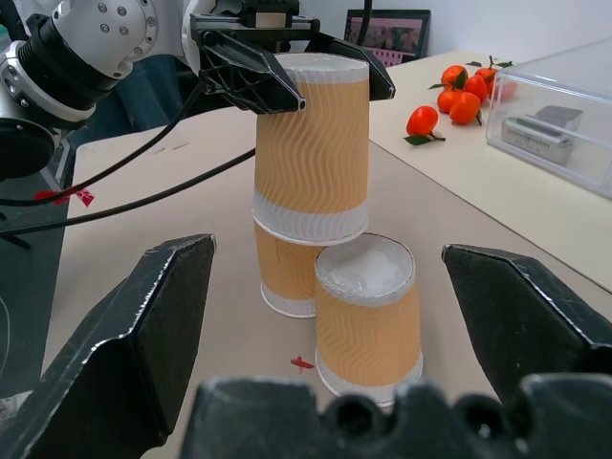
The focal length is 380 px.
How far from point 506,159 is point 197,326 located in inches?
17.90

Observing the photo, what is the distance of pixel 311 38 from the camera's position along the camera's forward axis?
0.726 feet

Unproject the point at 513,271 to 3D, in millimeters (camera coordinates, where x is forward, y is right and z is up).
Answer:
(73, 42, -8)

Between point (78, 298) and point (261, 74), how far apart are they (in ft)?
0.892

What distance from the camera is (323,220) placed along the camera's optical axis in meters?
0.201

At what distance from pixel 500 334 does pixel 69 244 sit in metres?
0.429

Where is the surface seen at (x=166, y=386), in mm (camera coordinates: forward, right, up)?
(65, -23, -28)

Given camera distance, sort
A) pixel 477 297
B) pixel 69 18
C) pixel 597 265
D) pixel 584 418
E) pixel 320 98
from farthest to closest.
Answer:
1. pixel 597 265
2. pixel 69 18
3. pixel 320 98
4. pixel 477 297
5. pixel 584 418

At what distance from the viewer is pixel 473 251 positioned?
8.8 cm

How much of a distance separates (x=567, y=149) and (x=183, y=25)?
0.378 m

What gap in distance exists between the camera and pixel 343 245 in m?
0.214

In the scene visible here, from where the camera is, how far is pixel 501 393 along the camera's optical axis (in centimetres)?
7.4

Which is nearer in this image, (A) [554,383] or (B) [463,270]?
(A) [554,383]

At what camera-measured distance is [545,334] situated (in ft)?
0.211

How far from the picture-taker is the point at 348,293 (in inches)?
7.49

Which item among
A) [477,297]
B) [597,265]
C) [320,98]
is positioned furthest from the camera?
[597,265]

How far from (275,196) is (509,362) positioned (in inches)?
5.84

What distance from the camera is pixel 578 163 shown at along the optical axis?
37.2 centimetres

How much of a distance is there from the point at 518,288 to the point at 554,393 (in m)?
0.024

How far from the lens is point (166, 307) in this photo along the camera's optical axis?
66 millimetres

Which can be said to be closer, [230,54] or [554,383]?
[554,383]

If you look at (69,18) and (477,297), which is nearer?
(477,297)

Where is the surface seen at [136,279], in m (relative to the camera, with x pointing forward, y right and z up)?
(0.067, -0.029, -0.009)
